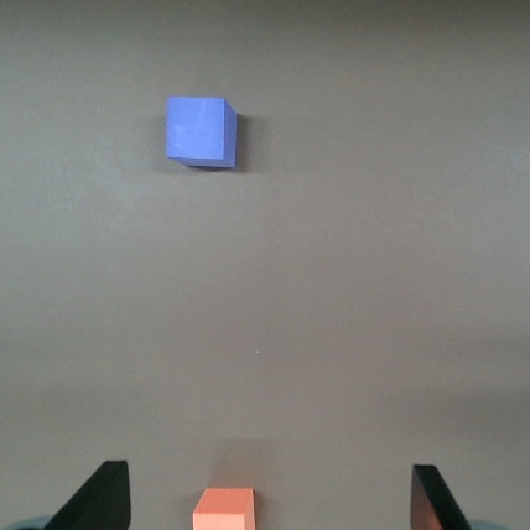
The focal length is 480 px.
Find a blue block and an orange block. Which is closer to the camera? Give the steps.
Blue block: at (199, 123), depth ≈ 48.3 cm
Orange block: at (224, 529), depth ≈ 54.4 cm
Depths: 48.3 < 54.4
Answer: blue block
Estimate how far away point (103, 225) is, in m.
0.562
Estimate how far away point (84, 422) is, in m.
0.596
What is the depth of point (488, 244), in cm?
54.5
